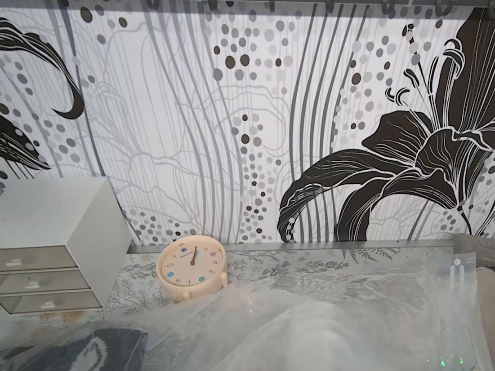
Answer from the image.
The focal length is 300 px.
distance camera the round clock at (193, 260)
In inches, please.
22in from the camera.
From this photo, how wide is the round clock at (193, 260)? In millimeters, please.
Somewhere near 123mm.
